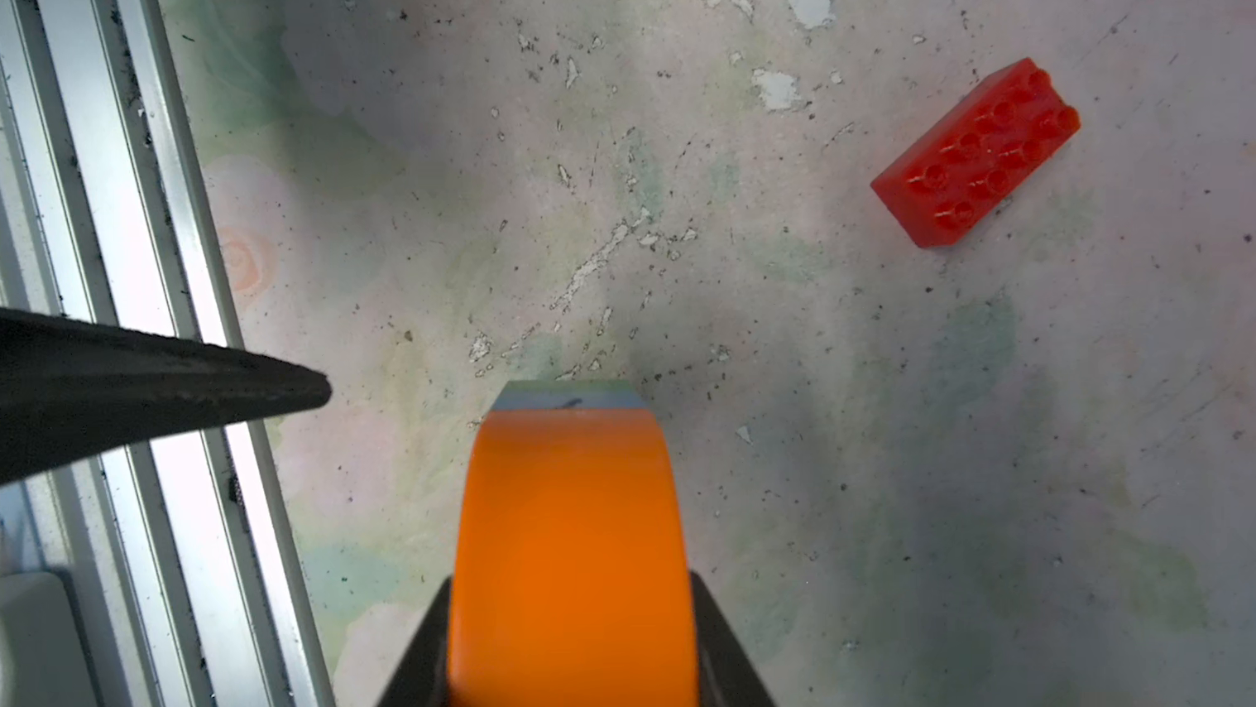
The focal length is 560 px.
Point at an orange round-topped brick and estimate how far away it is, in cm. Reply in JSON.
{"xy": [569, 652], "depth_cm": 7.2}
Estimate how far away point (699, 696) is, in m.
0.070
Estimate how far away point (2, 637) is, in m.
0.194
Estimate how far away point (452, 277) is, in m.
0.221
